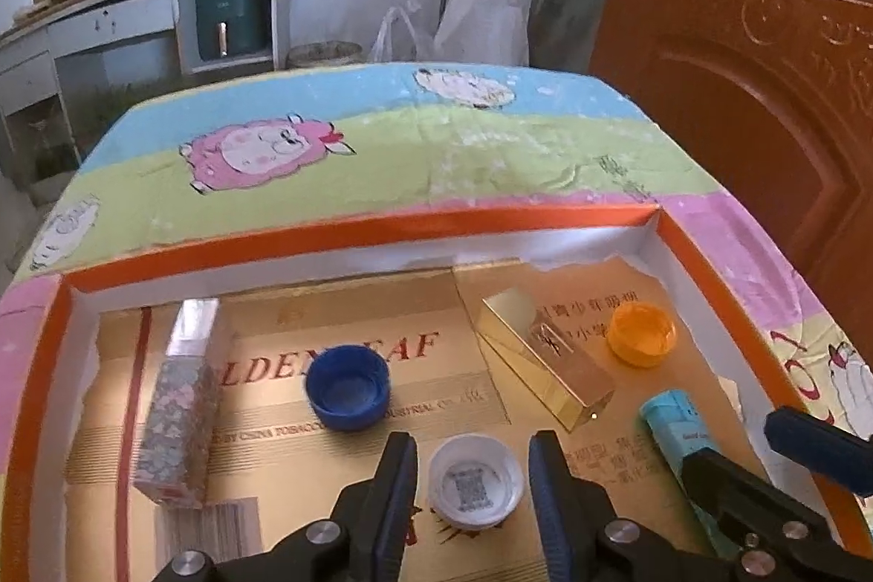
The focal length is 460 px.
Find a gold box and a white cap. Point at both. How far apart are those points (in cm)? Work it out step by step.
Gold box: pixel (565, 379), depth ≈ 15.7 cm
White cap: pixel (478, 483), depth ≈ 14.4 cm
Gap across the image ≈ 4.5 cm
Depth gap = 15.7 − 14.4 = 1.3 cm
Straight-line distance = √(gap across the image² + depth gap²) = √(4.5² + 1.3²) = 4.7 cm
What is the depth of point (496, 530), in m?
0.14
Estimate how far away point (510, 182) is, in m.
0.28
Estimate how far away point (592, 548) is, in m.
0.08
